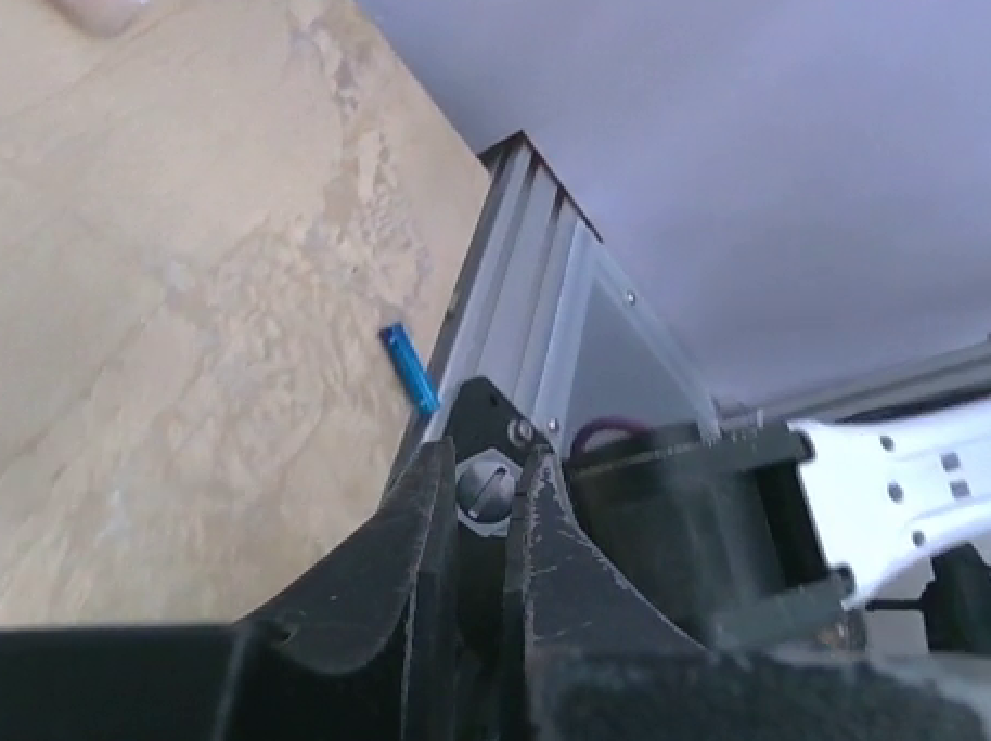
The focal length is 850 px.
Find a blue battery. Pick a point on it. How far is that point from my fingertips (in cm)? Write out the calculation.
Where the fingertips would meet: at (489, 478), depth ≈ 14.8 cm
Blue battery: at (395, 336), depth ≈ 37.6 cm
Forward = object depth - fingertip depth = 37.6 - 14.8 = 22.8 cm
Right of the fingertips ≈ -5.4 cm
Down from the fingertips ≈ -2.5 cm
Straight-line distance = √(forward² + right² + down²) = √(22.8² + (-5.4)² + (-2.5)²) = 23.6 cm
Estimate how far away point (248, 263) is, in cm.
32.6
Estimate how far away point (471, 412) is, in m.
0.398
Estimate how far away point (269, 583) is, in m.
0.288
